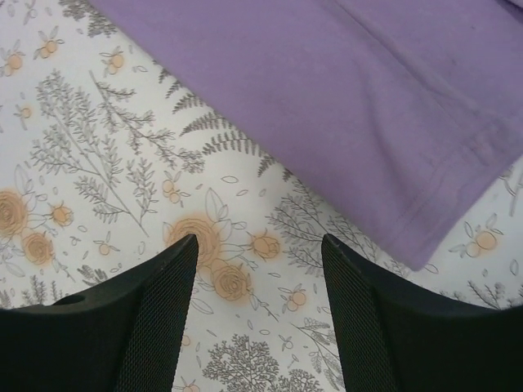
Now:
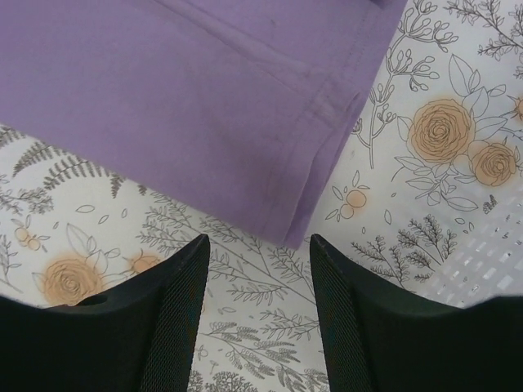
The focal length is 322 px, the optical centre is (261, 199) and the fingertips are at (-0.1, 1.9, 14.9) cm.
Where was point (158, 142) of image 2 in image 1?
[316, 138]
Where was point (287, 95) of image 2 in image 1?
[450, 127]
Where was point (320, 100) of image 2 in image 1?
[481, 139]
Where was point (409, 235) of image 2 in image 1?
out of view
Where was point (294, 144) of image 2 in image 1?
[445, 171]
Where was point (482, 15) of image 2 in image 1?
out of view
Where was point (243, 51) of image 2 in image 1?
[421, 79]
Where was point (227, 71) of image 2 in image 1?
[401, 93]
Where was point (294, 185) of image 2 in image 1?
[437, 209]
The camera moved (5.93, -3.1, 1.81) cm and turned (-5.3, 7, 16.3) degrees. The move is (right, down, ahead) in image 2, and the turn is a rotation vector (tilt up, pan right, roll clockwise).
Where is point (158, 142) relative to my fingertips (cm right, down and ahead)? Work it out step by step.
Match in image 1: (316, 138)
Lens distortion: small
Without the rotation = (316, 138) rotated by (5.3, -7, -16.3) degrees = (254, 100)
Disparity in x = 254 - 158 = 96 px
Pixels from centre = 254 - 261 = -7 px
Depth = (focal length * move right - pixels from centre * move ahead) / disparity = (322 * 5.93 - (-7) * 1.81) / 96 = (1909.46 - (-12.67)) / 96 = 1922.13 / 96 = 20.0 cm
Right of the camera = (x - centre x) * depth / focal length = (158 - 261) * 20.0 / 322 = -6.4 cm
Down from the camera = (y - centre y) * depth / focal length = (142 - 199) * 20.0 / 322 = -3.5 cm
Offset = (right, down, depth) - fingertips = (-6.4, -3.5, 20.0) - (-0.1, 1.9, 14.9) = (-6.3, -5.4, 5.1) cm
Between the fingers? no
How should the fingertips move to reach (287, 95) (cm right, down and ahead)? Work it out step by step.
Match in image 1: (450, 127)
Lens distortion: small
Without the rotation = (450, 127) rotated by (5.3, -7, -16.3) degrees = (375, 56)
Disparity in x = 375 - 287 = 88 px
Pixels from centre = 375 - 261 = 114 px
Depth = (focal length * move right - pixels from centre * move ahead) / disparity = (322 * 5.93 - 114 * 1.81) / 88 = (1909.46 - 206.34) / 88 = 1703.12 / 88 = 19.4 cm
Right of the camera = (x - centre x) * depth / focal length = (287 - 261) * 19.4 / 322 = 1.6 cm
Down from the camera = (y - centre y) * depth / focal length = (95 - 199) * 19.4 / 322 = -6.3 cm
Offset = (right, down, depth) - fingertips = (1.6, -6.3, 19.4) - (-0.1, 1.9, 14.9) = (1.7, -8.2, 4.5) cm
Between the fingers? no
